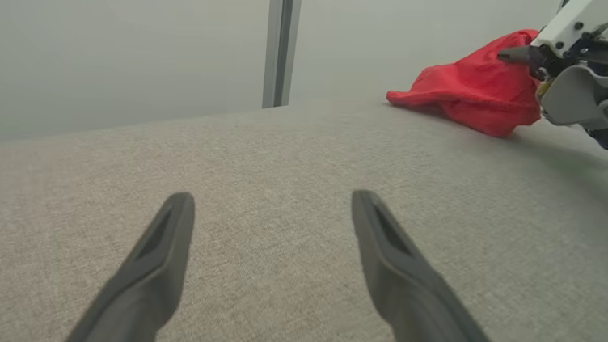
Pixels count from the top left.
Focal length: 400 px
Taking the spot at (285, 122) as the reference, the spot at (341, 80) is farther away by 48.9 centimetres.
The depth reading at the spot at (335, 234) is 20.4 centimetres.
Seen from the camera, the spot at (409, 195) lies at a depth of 25.2 centimetres.
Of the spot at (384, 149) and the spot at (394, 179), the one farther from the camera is the spot at (384, 149).
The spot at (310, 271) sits 17.7 centimetres from the camera.
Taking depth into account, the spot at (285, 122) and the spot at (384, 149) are 9.4 centimetres apart.
